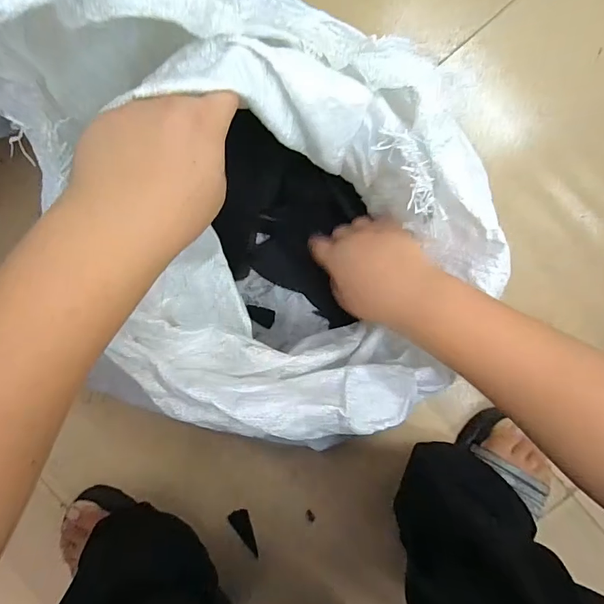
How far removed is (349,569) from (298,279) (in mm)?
373

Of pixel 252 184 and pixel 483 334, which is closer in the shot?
pixel 483 334

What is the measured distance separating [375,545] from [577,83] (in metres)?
0.61

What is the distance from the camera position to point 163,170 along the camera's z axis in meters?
0.18

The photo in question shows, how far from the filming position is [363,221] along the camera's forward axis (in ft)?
1.28

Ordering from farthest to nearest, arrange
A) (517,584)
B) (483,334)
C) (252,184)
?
(517,584)
(252,184)
(483,334)

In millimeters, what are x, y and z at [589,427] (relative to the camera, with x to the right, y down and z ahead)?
(162, 69, 265)

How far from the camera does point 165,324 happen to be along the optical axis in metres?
0.30

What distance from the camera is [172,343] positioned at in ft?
1.04

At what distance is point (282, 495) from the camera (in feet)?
1.82

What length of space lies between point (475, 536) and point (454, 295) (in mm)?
344

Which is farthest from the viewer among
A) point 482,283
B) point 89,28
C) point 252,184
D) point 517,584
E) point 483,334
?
point 517,584

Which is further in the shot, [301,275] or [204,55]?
[301,275]

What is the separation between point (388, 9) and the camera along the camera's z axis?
0.47 metres

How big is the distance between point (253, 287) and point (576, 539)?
0.41 m

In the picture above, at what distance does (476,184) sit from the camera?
31.1cm

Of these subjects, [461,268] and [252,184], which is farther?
[252,184]

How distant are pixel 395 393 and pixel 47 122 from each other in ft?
1.06

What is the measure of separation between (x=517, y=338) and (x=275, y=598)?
0.48m

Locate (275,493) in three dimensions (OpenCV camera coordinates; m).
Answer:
(-0.038, 0.238, 0.552)

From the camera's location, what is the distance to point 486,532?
0.52m

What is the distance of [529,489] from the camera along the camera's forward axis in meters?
0.50

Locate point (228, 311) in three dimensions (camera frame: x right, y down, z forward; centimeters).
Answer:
(-7.0, 0.7, 37.5)
